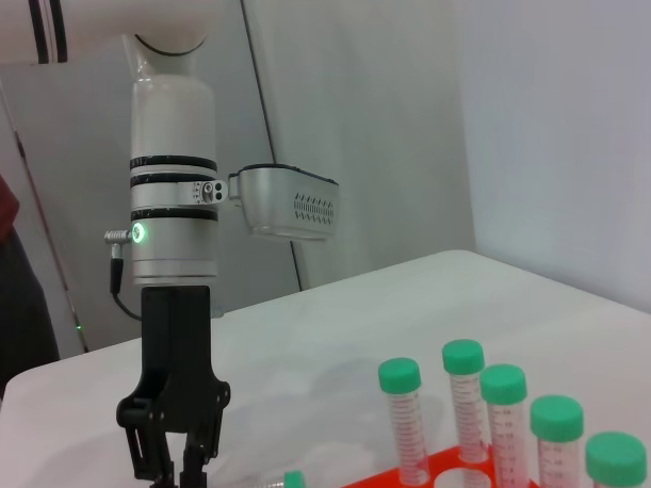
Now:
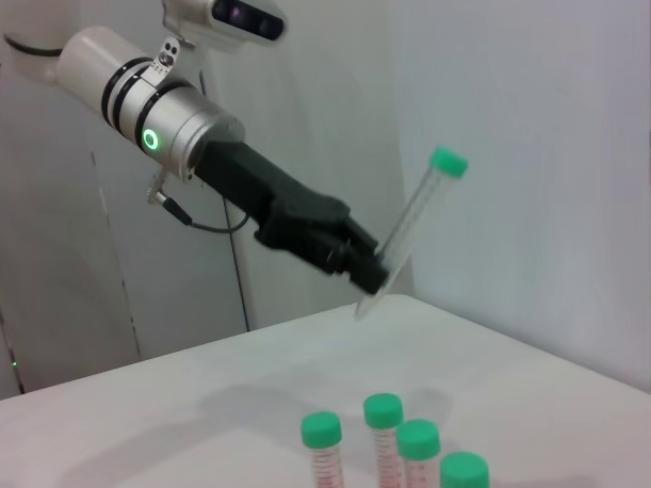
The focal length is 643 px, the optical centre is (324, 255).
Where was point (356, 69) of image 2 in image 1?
[409, 19]
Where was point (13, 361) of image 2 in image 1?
[77, 325]
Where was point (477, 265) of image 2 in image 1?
[544, 216]
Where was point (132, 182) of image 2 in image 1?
hidden
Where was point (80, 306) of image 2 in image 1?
hidden
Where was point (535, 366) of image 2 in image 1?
[608, 317]
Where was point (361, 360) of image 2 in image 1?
[424, 315]
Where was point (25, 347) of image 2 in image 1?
[89, 312]
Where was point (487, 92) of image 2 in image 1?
[555, 30]
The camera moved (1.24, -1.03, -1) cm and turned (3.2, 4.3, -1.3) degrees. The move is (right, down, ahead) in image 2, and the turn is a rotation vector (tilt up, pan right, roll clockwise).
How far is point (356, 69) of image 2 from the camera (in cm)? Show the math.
In image 1: (409, 19)
Lens distortion: small
Corrected for the turn = (409, 19) rotated by (-3.2, -4.3, 1.3) degrees = (364, 62)
Parallax in x = 364 - 356 = 8 px, too small to triangulate
Depth: about 128.4 cm
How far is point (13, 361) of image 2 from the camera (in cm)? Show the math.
In image 1: (77, 325)
Lens distortion: small
Corrected for the turn = (77, 325) rotated by (-3.2, -4.3, 1.3) degrees = (16, 358)
Parallax in x = 16 - 13 = 3 px, too small to triangulate
Depth: about 222.2 cm
